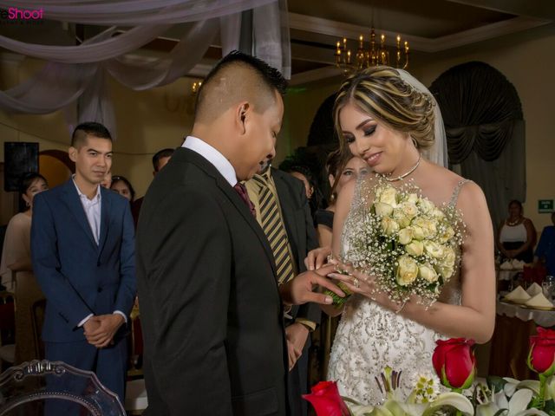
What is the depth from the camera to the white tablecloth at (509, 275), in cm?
953.1
